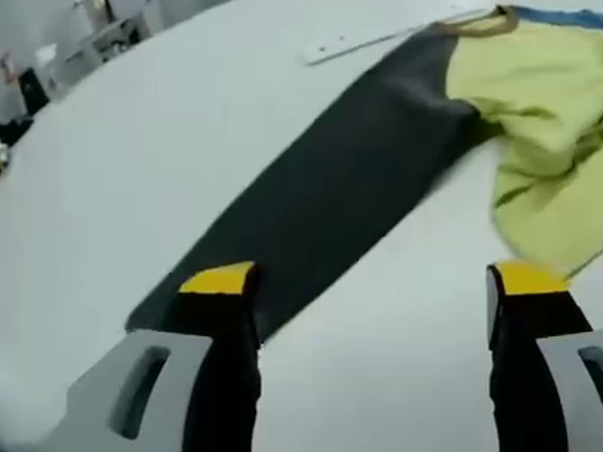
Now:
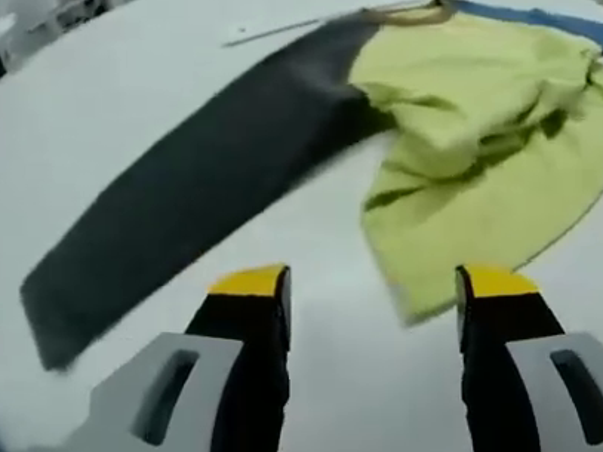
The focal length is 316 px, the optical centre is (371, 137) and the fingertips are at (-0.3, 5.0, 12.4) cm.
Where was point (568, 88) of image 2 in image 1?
out of view
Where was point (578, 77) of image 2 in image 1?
out of view
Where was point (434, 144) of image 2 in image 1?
[547, 148]
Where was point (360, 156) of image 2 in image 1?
[477, 161]
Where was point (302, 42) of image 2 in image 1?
[391, 59]
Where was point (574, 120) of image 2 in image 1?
out of view
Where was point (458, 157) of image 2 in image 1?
[564, 158]
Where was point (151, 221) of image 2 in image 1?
[284, 242]
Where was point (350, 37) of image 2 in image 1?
[433, 52]
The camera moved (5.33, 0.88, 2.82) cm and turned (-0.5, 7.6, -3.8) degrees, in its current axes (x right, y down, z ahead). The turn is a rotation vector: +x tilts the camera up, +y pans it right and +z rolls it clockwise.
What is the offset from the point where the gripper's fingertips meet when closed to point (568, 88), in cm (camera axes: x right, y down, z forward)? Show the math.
Same point in image 1: out of view, so can't triangulate
Depth by eye ~ 20.7 cm
Right of the camera ~ 15.1 cm
Down from the camera ~ -3.8 cm
Offset = (right, down, depth) - fingertips = (15.1, -3.8, 20.7) - (-0.3, 5.0, 12.4) = (15.4, -8.8, 8.3) cm
Would the fingertips close on that exact spot? no
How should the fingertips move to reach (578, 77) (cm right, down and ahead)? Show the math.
Same point in image 1: out of view, so can't triangulate
Depth by eye ~ 21.7 cm
Right of the camera ~ 17.1 cm
Down from the camera ~ -4.9 cm
Offset = (right, down, depth) - fingertips = (17.1, -4.9, 21.7) - (-0.3, 5.0, 12.4) = (17.4, -9.9, 9.3) cm
Would the fingertips close on that exact spot? no
